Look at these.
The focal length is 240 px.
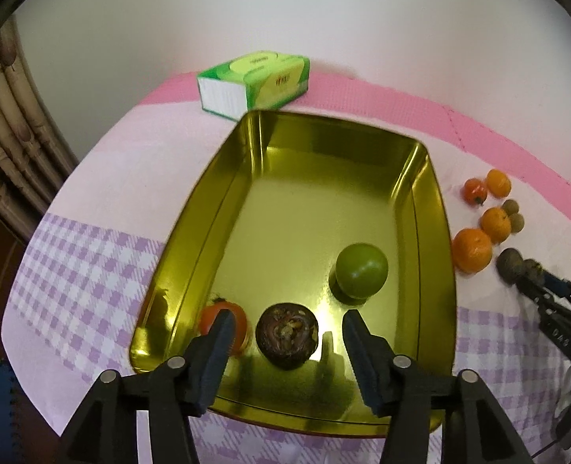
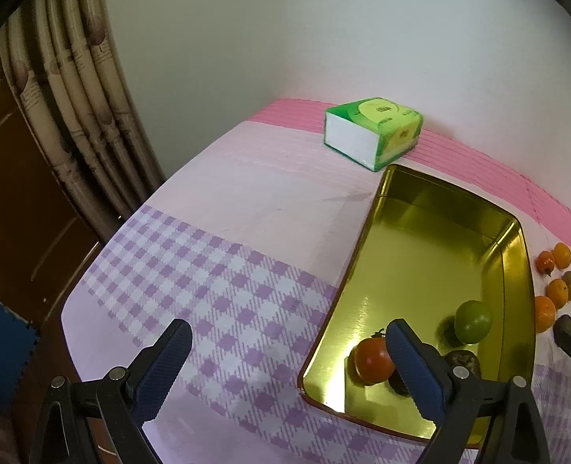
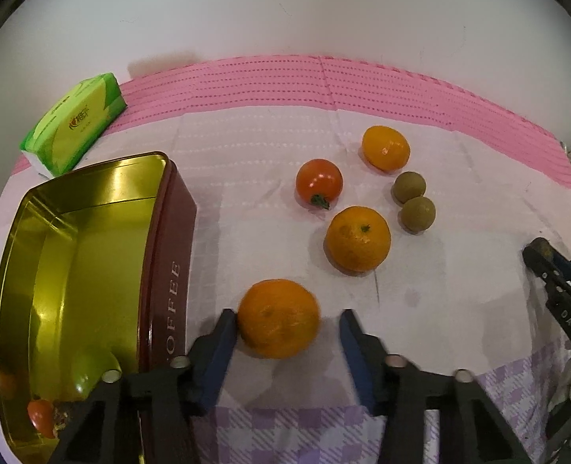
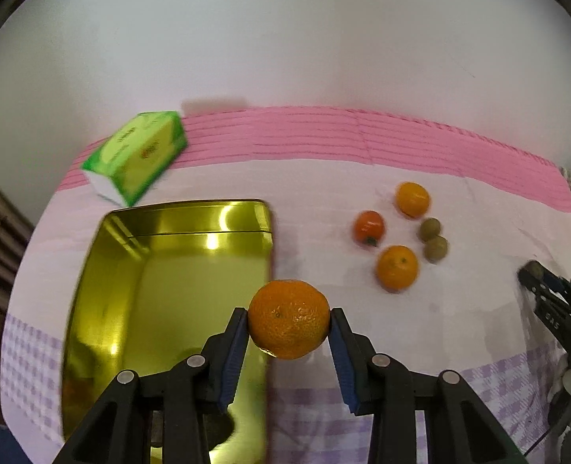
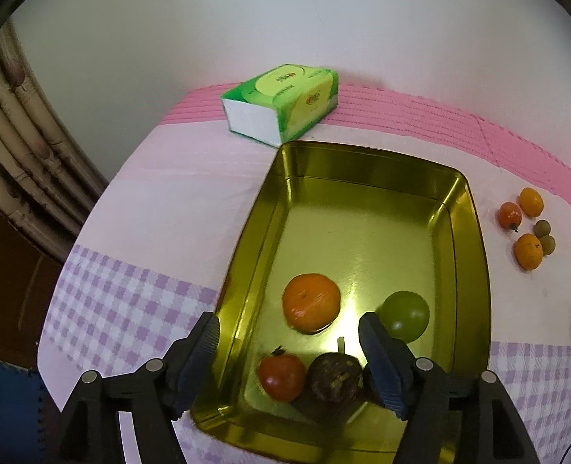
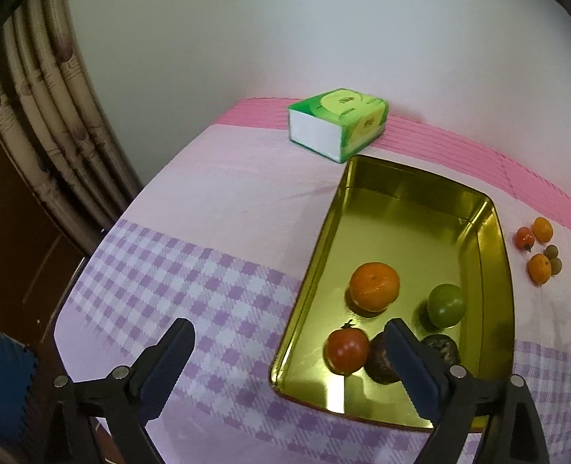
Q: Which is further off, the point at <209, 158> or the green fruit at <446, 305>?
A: point at <209, 158>
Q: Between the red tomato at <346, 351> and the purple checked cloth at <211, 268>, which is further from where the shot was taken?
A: purple checked cloth
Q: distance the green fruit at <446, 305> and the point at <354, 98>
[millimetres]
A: 300
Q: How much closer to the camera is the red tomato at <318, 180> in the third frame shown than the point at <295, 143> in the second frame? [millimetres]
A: 212
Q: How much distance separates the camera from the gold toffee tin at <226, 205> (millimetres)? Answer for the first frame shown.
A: 205
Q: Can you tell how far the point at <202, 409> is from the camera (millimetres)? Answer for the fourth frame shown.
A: 60
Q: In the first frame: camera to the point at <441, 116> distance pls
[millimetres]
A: 327
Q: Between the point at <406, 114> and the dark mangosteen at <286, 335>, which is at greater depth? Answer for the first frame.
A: point at <406, 114>
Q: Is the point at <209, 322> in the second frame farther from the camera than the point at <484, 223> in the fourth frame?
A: No.
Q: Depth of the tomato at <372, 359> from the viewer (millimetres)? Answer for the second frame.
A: 136
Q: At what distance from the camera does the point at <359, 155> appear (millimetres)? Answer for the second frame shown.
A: 308
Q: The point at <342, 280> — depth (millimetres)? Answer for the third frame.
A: 142
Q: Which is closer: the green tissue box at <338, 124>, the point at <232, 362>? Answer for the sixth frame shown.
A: point at <232, 362>
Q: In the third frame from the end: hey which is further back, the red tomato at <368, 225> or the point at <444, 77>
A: point at <444, 77>
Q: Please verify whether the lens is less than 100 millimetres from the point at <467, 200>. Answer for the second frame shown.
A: No.
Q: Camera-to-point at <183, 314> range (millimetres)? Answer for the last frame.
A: 198
